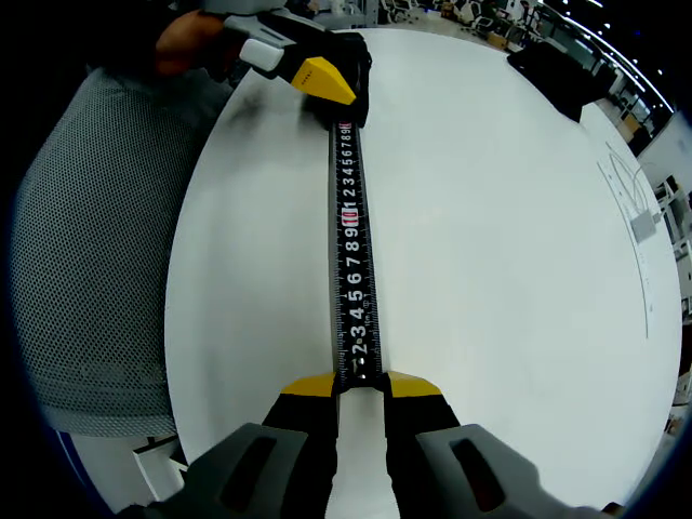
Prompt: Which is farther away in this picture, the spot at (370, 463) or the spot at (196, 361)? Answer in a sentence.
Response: The spot at (196, 361) is further away.

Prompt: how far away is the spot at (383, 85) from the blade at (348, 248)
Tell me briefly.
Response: approx 21.9 cm

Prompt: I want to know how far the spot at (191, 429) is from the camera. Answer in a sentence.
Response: Its depth is about 11.0 cm.

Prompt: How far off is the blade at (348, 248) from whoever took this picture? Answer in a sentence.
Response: That's 13.6 cm.

